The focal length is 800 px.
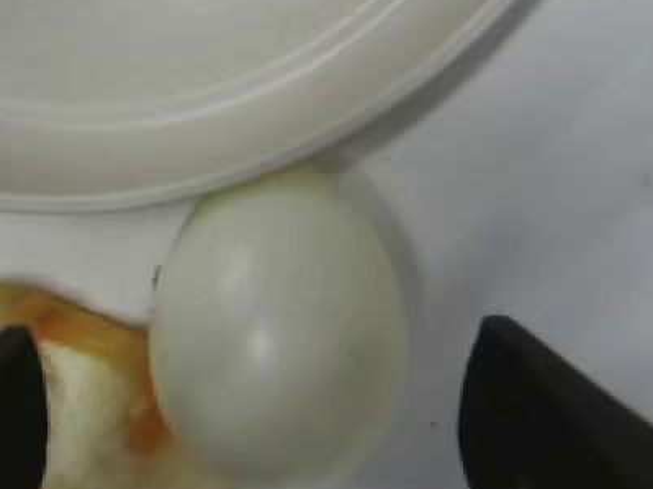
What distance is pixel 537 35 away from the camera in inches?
6.15

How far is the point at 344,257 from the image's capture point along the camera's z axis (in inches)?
6.36

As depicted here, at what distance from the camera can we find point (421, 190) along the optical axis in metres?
0.167

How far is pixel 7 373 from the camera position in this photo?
0.330 feet

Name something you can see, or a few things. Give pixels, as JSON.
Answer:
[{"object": "egg", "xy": [282, 324]}, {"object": "bun", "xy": [100, 429]}, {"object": "plate", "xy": [228, 172]}]

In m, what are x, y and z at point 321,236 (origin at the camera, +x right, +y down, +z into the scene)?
(-0.001, -0.002, 0.159)

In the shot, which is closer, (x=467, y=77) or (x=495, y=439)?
(x=495, y=439)

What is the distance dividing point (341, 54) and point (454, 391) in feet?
0.247

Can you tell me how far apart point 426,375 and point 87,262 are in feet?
0.266

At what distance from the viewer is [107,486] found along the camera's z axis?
0.553 feet

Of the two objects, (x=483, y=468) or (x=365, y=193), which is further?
(x=365, y=193)

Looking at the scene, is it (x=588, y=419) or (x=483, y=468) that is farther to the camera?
(x=483, y=468)

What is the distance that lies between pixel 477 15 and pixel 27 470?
112 millimetres

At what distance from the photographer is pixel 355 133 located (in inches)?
6.52

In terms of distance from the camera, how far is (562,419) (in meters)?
0.093

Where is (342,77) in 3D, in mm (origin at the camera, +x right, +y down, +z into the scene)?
(3, -33, 158)

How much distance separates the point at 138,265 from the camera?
0.598 feet
